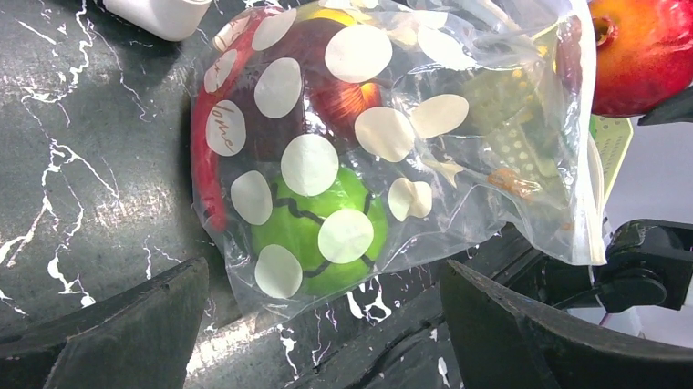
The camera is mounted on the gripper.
Name the horizontal side of the green fruit located at x=299, y=214, as seen in the picture, where the gripper is.
Answer: Right.
Relative to the red fruit located at x=656, y=34, is the green fruit located at x=299, y=214 on the left or the right in the image?
Answer: Left.
Determine whether a 2 in forward translation of the gripper moves the fingertips beyond the point level with the red fruit located at x=656, y=34. Reply YES or NO.
Answer: NO.
The green fruit located at x=299, y=214 won't move. To reach it, does the red fruit located at x=656, y=34 go up or down in the image?
Answer: Down.
